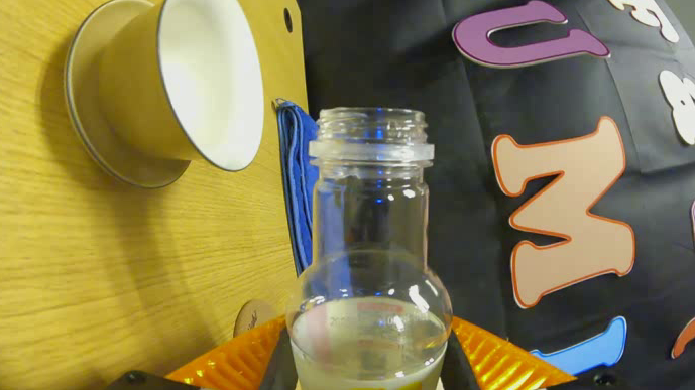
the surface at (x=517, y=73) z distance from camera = 565 millimetres.
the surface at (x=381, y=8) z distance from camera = 617 millimetres.
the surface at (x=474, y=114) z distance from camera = 574 millimetres.
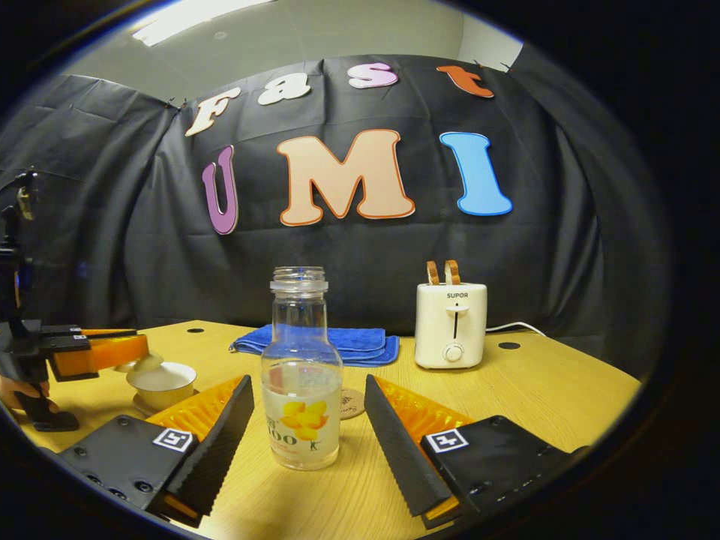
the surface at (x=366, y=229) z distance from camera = 628 millimetres.
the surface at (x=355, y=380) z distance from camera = 361 millimetres.
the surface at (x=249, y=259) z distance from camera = 681 millimetres.
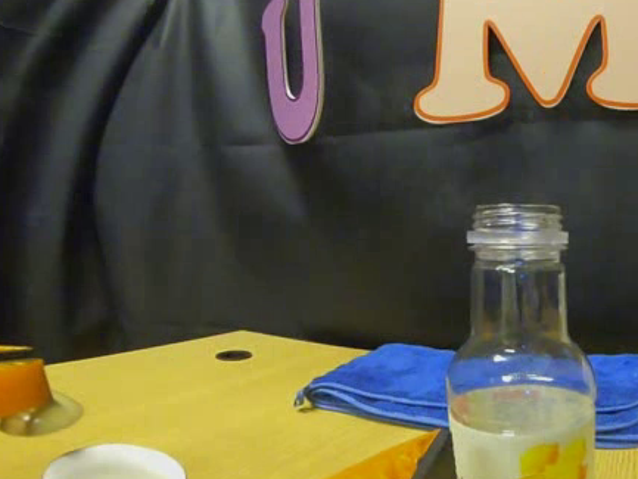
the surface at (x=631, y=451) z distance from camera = 269 millimetres.
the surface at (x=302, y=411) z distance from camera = 463 millimetres.
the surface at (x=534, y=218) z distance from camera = 166 millimetres.
